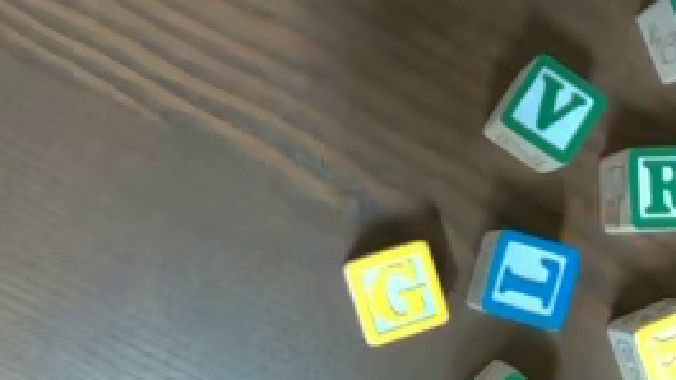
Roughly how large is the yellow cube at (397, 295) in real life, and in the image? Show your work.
True size: about 3.1 cm
Edges: (383, 250), (410, 335)
Apparent size = sqrt((410 - 383)^2 + (335 - 250)^2) = 89 px
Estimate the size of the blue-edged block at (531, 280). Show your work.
True size: about 3.5 cm
Edges: (475, 266), (571, 291)
Apparent size = sqrt((571 - 475)^2 + (291 - 266)^2) = 99 px
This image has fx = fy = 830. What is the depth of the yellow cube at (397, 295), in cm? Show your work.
Distance = focal length * true size / apparent size = 830 * 3.1 / 89 = 28.9 cm
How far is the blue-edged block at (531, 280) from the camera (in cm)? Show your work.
Distance = focal length * true size / apparent size = 830 * 3.5 / 99 = 29.3 cm
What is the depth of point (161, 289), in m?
0.307
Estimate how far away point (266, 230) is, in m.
0.312
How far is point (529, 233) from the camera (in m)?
0.323
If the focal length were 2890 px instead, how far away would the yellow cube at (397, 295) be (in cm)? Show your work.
Distance = focal length * true size / apparent size = 2890 * 3.1 / 89 = 100.7 cm
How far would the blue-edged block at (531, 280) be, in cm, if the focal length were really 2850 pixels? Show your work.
Distance = focal length * true size / apparent size = 2850 * 3.5 / 99 = 100.8 cm
